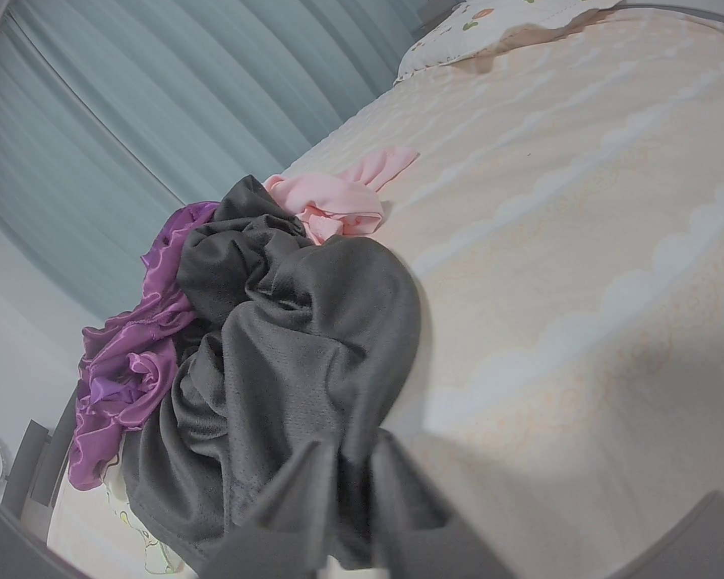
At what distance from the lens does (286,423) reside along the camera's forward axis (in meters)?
0.10

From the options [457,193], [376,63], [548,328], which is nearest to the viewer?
[548,328]

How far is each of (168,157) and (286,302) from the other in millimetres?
1607

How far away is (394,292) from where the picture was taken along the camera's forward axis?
124 mm

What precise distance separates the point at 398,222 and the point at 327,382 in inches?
5.04

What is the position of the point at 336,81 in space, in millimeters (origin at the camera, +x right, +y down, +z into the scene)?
(-109, -1014, 1069)

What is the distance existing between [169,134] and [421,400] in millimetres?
1679

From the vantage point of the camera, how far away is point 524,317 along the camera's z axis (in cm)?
9.2

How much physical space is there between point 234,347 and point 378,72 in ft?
4.88

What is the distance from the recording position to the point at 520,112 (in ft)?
0.62

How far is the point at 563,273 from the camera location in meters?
0.09

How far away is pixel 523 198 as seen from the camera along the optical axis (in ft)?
0.43

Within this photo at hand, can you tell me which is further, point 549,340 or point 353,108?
point 353,108

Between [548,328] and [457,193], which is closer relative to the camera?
[548,328]

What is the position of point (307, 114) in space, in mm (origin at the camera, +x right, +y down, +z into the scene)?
(-260, -881, 1148)

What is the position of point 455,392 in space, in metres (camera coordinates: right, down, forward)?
(0.035, 0.038, 0.091)

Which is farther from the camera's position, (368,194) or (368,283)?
(368,194)

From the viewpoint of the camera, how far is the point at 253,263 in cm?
17.2

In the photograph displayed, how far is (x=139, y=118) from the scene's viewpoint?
963 mm

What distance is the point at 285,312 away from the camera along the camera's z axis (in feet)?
0.45

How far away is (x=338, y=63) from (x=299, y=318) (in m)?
1.41

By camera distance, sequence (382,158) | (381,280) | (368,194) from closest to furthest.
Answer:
(381,280) < (368,194) < (382,158)

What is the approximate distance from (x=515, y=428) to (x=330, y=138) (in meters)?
0.93
